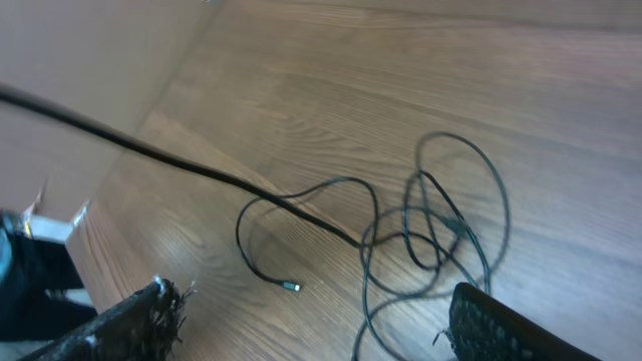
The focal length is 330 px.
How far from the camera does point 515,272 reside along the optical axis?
1.153 feet

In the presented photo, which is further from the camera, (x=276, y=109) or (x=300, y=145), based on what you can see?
(x=276, y=109)

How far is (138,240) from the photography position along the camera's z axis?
2.302ft

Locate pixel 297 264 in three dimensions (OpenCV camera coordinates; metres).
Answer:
(-0.031, 0.127, 0.487)

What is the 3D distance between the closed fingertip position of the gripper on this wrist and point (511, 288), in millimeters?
338

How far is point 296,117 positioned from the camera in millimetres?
603

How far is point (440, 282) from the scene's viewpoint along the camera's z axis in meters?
0.384

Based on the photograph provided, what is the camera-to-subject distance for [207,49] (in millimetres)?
862

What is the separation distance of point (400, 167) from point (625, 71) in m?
0.274

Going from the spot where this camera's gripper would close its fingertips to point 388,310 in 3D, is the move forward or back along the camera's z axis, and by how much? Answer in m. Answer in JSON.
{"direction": "forward", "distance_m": 0.306}

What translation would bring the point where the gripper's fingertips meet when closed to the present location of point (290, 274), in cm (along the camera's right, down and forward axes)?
(-4.1, 10.8, 39.3)

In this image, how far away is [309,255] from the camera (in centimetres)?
48.3

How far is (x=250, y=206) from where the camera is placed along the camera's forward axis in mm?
578

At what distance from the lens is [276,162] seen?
58.5 cm

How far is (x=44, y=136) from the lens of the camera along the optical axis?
2.427 ft

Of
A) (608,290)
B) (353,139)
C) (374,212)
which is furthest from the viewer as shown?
(353,139)

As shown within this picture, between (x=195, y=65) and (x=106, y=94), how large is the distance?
22.6 cm

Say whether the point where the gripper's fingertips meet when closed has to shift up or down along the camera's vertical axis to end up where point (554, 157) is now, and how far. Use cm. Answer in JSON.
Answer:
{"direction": "up", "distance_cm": 5.9}

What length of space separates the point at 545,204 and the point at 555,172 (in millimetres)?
39

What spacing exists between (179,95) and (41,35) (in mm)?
285

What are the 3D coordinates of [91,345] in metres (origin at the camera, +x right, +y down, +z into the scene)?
(-0.043, 0.031, 0.061)

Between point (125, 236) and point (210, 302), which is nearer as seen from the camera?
point (210, 302)

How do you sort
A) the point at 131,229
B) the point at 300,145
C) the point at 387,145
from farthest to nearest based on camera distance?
the point at 131,229, the point at 300,145, the point at 387,145

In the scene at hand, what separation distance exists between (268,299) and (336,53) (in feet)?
1.478

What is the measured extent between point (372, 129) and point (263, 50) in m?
0.374

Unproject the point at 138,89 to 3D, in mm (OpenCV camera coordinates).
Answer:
(-473, -236, 854)

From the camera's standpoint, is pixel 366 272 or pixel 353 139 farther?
pixel 353 139
